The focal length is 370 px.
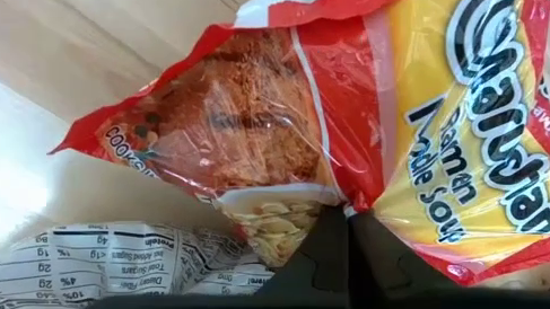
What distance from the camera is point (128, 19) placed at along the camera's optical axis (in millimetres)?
98

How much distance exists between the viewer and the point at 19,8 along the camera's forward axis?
0.095 m

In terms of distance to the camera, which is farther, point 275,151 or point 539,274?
point 539,274

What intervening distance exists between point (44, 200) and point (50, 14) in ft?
0.207

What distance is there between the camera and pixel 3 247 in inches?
5.28

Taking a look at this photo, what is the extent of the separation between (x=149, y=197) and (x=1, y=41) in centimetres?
6.2

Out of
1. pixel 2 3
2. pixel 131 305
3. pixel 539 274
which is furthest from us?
pixel 539 274

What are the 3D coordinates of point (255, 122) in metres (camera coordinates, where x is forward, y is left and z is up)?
(0.097, 0.005, 0.008)

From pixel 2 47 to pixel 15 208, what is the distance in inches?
2.18

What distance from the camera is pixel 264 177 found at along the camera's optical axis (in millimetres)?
100

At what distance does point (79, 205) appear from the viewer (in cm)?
13.1

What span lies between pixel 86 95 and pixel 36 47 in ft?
0.053

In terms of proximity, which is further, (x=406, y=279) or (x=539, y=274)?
(x=539, y=274)

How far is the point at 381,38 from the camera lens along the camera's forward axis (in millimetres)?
89

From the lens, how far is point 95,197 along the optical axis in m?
0.130

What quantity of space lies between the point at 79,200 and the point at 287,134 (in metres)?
0.080

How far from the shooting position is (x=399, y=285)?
5.9 cm

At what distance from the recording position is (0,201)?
4.91 inches

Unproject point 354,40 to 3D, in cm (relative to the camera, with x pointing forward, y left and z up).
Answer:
(8.8, -2.0, 2.8)

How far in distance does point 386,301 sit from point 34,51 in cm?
10.6

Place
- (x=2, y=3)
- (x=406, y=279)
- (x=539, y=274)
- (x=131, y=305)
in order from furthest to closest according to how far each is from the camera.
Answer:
(x=539, y=274) > (x=2, y=3) > (x=406, y=279) > (x=131, y=305)

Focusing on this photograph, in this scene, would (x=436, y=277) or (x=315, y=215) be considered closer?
(x=436, y=277)

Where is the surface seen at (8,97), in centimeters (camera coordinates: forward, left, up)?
(10.7, 7.4, 1.6)
